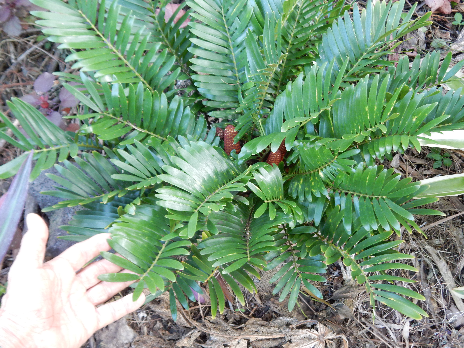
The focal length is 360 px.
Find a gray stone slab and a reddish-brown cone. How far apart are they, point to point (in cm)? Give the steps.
Gray stone slab: pixel (52, 215), depth ~ 59.0 cm
Reddish-brown cone: pixel (230, 140), depth ~ 51.7 cm
Offset in the image plane ~ 31.3 cm
Depth offset = 59.0 - 51.7 = 7.3 cm
Total distance = sqrt(offset in the image plane**2 + depth offset**2) = sqrt(31.3**2 + 7.3**2) = 32.1 cm
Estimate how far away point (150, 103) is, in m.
0.446
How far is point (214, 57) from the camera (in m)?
0.496
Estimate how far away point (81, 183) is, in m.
0.452
